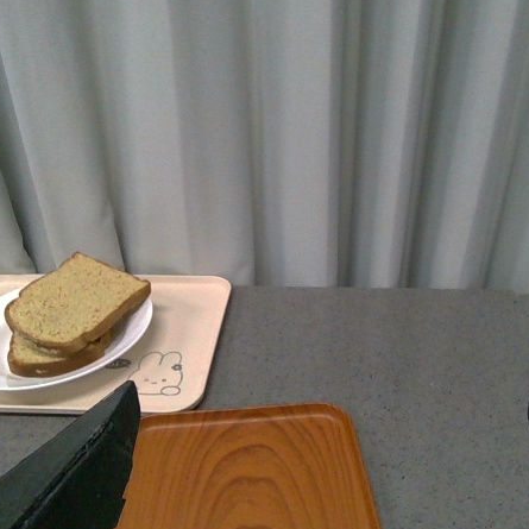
Q1. Is the orange tray at (x=252, y=485) on the gripper's right or left side? Reply in plain English.
A1. In the photo, the orange tray at (x=252, y=485) is found to the left of the gripper.

Q2. Say the depth of the orange tray at (x=252, y=485). Measure in centimetres. Reply in plain English.
A2. Looking through the camera, the orange tray at (x=252, y=485) is about 40.6 centimetres away.

Q3. Please tell me if, in the camera image, the end effector must shift up or down to be aimed at the orange tray at (x=252, y=485). Reply in plain English.
A3. In my own camera frame, to point at the orange tray at (x=252, y=485) I have to go down.

